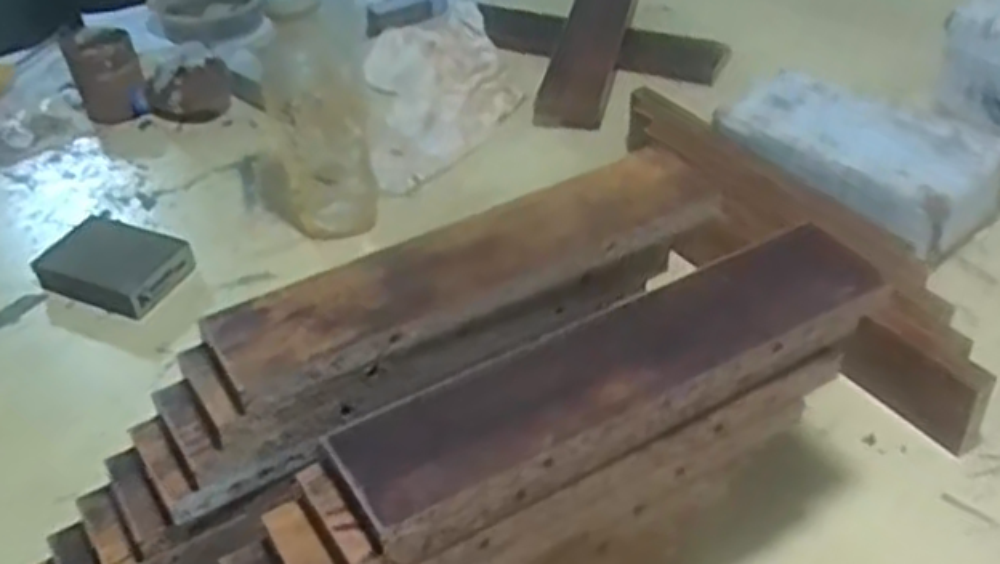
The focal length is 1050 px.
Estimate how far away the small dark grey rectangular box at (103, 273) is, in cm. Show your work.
Edge pixels: (30, 265), (195, 261)
True size ≈ 12.4 cm
Size in pixels = √((195 − 30)² + (265 − 261)²) = 165 px
Depth = focal length × true size / size in pixels = 1050 × 12.4 / 165 = 78.9 cm
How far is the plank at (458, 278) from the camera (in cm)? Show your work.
Edge pixels: (220, 367), (699, 177)
True size ≈ 27.0 cm
Size in pixels = √((699 − 220)² + (367 − 177)²) = 515 px
Depth = focal length × true size / size in pixels = 1050 × 27.0 / 515 = 55.0 cm
